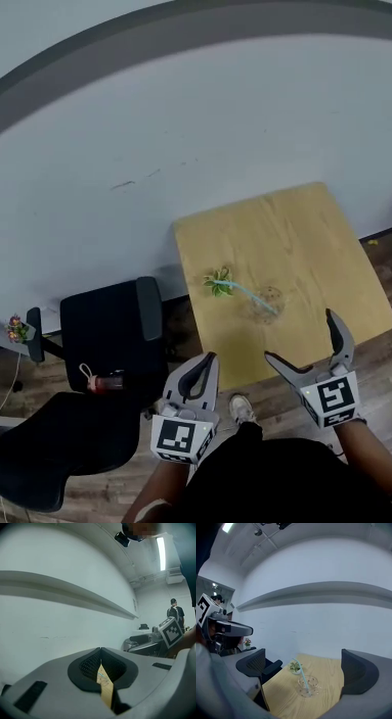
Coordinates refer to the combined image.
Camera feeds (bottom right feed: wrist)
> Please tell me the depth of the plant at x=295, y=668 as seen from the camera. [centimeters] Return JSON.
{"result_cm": 30.7}
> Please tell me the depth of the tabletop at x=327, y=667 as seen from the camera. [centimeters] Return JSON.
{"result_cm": 36.2}
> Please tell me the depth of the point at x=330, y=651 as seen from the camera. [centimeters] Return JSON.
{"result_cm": 49.7}
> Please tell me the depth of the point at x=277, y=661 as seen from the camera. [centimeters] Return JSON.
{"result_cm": 59.7}
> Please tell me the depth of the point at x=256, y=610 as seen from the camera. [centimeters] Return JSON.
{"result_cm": 114.5}
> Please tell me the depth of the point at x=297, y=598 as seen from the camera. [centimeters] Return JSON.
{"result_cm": 71.9}
